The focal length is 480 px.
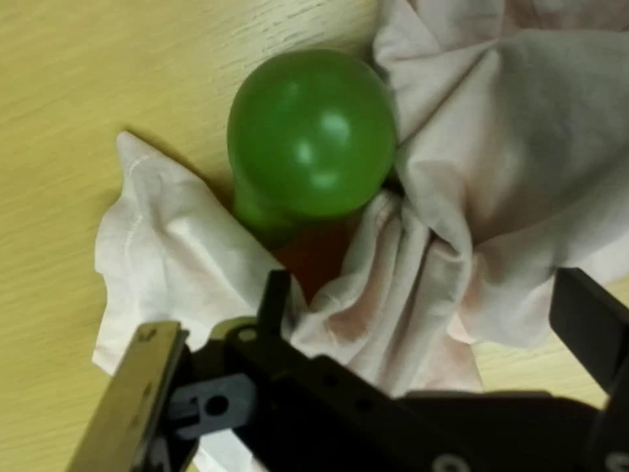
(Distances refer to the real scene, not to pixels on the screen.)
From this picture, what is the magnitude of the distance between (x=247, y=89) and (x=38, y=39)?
124 mm

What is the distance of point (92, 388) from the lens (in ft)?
1.020

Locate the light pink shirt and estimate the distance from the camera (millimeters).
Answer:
(496,164), 188 millimeters

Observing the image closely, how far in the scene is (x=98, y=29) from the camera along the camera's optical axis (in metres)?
0.223

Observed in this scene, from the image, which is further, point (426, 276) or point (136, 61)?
point (136, 61)

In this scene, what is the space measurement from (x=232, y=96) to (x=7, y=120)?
0.115 metres

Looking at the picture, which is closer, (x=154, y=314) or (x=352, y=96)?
(x=352, y=96)

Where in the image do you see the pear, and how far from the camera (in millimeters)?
(313, 134), 160 millimeters

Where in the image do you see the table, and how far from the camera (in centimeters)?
(18, 216), 26.7 centimeters

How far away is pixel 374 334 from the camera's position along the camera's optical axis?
0.193 meters

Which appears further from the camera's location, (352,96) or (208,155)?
(208,155)

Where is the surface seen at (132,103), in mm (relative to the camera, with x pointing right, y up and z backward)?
(-86, 63, -234)

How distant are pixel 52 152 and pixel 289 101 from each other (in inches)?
6.03

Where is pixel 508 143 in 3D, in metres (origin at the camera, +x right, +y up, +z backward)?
(0.076, 0.036, -0.184)

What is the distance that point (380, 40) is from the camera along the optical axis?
183mm

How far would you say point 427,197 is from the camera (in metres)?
0.185

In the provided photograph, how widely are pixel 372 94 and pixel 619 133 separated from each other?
0.085 metres

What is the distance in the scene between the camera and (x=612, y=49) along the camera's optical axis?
0.501 ft

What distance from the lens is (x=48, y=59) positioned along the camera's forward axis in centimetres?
23.2

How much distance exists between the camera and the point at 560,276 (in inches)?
5.99
